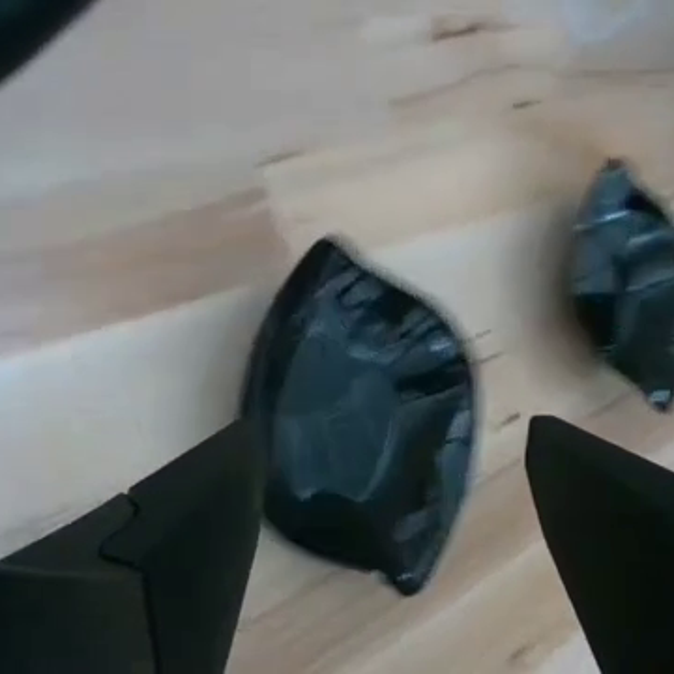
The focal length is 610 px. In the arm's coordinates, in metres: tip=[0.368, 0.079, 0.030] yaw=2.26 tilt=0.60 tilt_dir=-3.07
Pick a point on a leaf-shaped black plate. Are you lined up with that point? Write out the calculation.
Leaf-shaped black plate: at (366, 422)
Spot straight below the gripper: (290, 441)
Gap right in the image ≈ 0.025 m
Gap up in the image ≈ 0.005 m
Image right, in the arm's axes = (cos(yaw), sin(yaw)) = (cos(2.26), sin(2.26)) = (-0.636, 0.772)
Image up, in the arm's axes = (-sin(yaw), cos(yaw)) = (-0.772, -0.636)
Move = gap right × image right + gap up × image up = 0.025 × (-0.636, 0.772) + 0.005 × (-0.772, -0.636) = (-0.020, 0.016) m
Target = tip + move = (0.368, 0.079) + (-0.020, 0.016) = (0.348, 0.095) m
Length of the move = √((-0.020)² + 0.016²) = 0.026 m
Lined up (within 0.02 m)? 0.026 ≥ 0.02, so no
